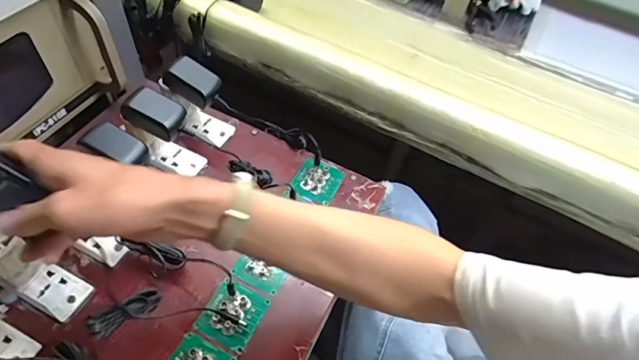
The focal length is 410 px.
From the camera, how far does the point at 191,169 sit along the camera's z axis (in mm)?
551

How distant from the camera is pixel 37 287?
446 millimetres

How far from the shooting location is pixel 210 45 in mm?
728

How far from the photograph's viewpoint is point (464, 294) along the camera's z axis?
1.102 ft

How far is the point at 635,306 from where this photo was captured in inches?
10.18

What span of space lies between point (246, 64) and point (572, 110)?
1.814 feet

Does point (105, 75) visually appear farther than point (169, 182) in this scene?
Yes

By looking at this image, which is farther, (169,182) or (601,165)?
(601,165)

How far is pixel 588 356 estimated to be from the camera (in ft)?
0.883

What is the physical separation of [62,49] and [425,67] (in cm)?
55.5

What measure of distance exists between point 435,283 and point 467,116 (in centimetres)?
32.7

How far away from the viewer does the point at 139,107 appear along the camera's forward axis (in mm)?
492

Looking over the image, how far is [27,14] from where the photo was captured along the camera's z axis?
47.9 cm

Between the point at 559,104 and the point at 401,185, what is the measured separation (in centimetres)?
29.0

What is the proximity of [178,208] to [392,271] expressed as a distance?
0.179m

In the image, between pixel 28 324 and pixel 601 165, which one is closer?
pixel 28 324

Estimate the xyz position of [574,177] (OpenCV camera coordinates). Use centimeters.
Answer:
(34.2, -0.4, 55.0)

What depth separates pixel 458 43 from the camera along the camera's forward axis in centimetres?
76.2

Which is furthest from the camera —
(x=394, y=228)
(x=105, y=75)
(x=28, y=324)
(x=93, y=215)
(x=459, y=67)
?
(x=459, y=67)

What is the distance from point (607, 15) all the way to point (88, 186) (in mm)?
1013

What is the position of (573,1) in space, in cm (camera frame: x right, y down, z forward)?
(57.1, -40.1, 92.2)

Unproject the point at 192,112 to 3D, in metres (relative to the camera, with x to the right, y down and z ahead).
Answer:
(-0.189, -0.100, 0.611)

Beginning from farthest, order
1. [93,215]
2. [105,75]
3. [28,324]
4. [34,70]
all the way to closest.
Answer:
[105,75]
[34,70]
[28,324]
[93,215]
